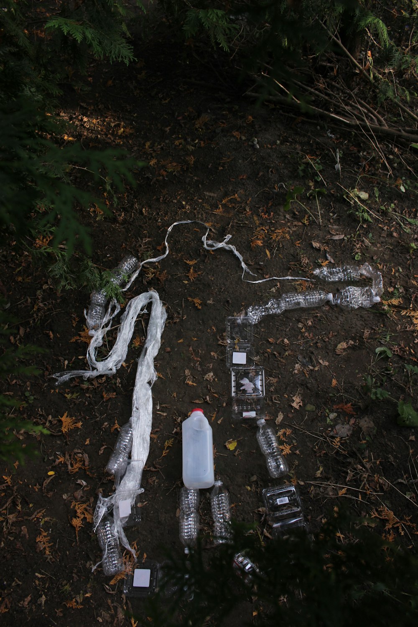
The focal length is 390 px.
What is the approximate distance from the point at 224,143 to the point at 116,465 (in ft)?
11.4

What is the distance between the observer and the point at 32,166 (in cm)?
208

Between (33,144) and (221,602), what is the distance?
7.80 feet

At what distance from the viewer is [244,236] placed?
400 centimetres

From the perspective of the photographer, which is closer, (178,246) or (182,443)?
(182,443)

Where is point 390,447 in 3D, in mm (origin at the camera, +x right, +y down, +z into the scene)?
(1501, 1111, 3242)

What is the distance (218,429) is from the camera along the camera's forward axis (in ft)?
10.8

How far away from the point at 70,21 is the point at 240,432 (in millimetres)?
3518

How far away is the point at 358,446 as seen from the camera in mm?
3236

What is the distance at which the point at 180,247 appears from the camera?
155 inches

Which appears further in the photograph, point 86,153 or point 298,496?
point 298,496

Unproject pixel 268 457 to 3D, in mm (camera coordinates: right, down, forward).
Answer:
(484, 1169, 3184)

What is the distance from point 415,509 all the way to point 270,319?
1907 mm

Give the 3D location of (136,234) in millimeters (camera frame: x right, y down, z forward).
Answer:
(-738, -797, 3967)

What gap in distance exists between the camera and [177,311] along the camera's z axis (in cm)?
370

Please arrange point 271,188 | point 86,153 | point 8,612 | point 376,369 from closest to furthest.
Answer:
1. point 86,153
2. point 8,612
3. point 376,369
4. point 271,188

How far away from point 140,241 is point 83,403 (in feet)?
5.43

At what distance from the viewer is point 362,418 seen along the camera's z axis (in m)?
3.33

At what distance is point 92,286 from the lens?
3.52 meters

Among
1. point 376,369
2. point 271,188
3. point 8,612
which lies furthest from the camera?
point 271,188

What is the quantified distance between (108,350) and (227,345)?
1.08 meters

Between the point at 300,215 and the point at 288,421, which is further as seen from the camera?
the point at 300,215

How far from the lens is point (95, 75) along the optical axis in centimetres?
476
